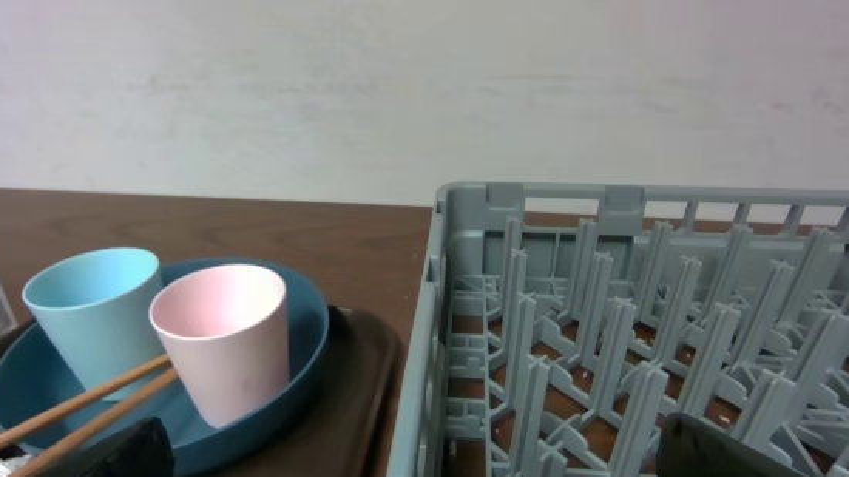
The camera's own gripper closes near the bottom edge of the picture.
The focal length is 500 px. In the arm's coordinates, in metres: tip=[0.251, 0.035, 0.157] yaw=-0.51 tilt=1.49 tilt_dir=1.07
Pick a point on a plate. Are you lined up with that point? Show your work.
Plate: at (34, 383)
Going straight down, the gripper lands: below the image
Error right in the image ~ -0.238 m
Error up in the image ~ 0.170 m
Image right, in the arm's axes = (cos(yaw), sin(yaw)) = (cos(-0.51), sin(-0.51)) = (0.873, -0.488)
Image up, in the arm's axes = (-sin(yaw), cos(yaw)) = (0.488, 0.873)
Move = error right * image right + error up * image up = -0.238 * (0.873, -0.488) + 0.170 * (0.488, 0.873) = (-0.125, 0.265) m
Goal = tip + move = (0.251, 0.035) + (-0.125, 0.265) = (0.126, 0.300) m
Distance to move = sqrt((-0.125)**2 + 0.265**2) = 0.293 m
Lined up (within 0.02 m)? 0.293 >= 0.02, so no
